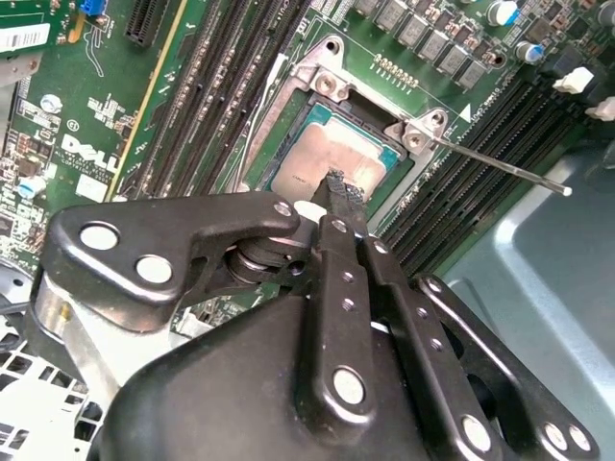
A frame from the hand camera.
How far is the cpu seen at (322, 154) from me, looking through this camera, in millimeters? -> The depth is 169 mm.
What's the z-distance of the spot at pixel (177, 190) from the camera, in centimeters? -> The depth is 18.4 cm.
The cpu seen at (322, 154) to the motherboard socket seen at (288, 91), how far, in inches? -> Around 1.2 in, point to point.
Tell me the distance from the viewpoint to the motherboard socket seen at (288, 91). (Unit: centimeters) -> Close to 16.2 cm.
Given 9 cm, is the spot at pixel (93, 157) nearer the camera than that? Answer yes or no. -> No.
